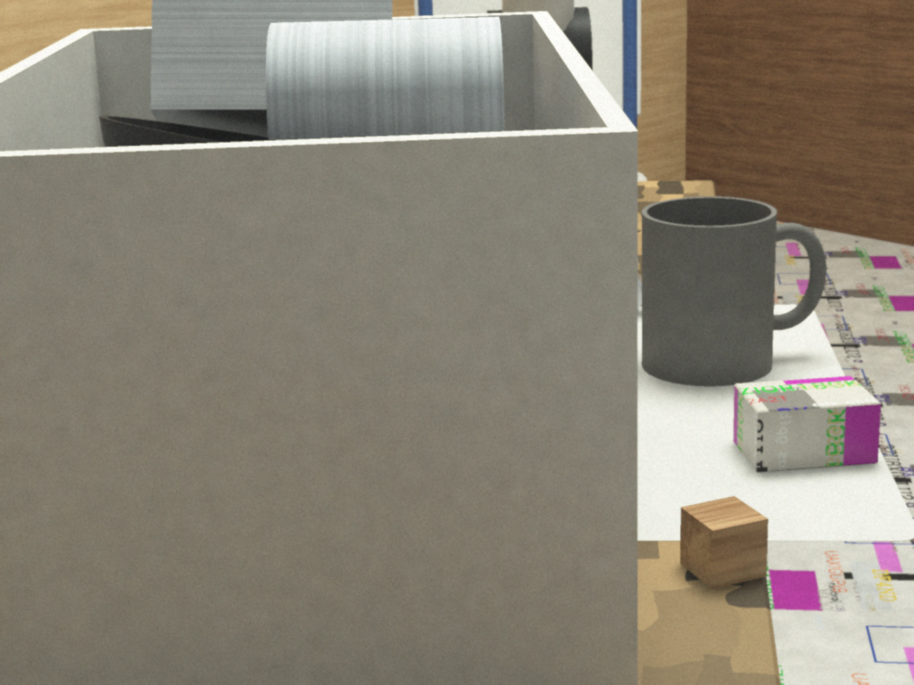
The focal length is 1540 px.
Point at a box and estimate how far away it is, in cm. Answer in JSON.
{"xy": [806, 424], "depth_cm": 78.1}
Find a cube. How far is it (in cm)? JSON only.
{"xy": [724, 541], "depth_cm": 66.3}
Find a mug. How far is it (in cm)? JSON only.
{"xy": [717, 289], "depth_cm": 89.3}
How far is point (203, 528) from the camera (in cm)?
53.9
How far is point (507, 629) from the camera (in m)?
0.55
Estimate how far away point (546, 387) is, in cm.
52.6
